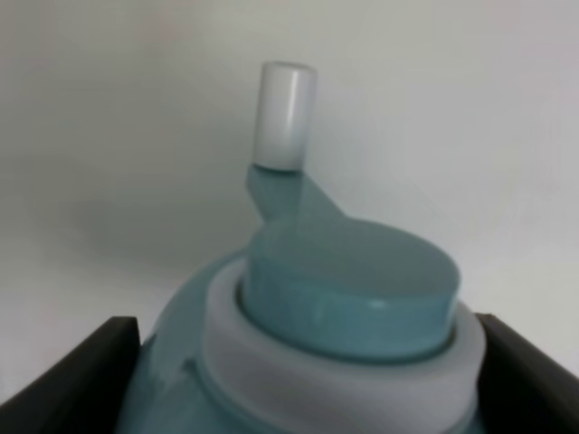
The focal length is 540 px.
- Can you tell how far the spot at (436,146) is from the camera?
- 21.1 cm.
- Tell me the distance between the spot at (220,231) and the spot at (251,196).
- 2.0 cm.
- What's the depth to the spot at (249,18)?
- 20.5 cm.
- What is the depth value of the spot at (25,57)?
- 20.9 cm.
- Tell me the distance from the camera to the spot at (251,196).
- 21.1 cm.
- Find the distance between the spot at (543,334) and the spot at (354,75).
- 12.8 cm.
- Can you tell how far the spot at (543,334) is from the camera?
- 22.1 cm.
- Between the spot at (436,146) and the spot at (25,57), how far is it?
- 16.1 cm.
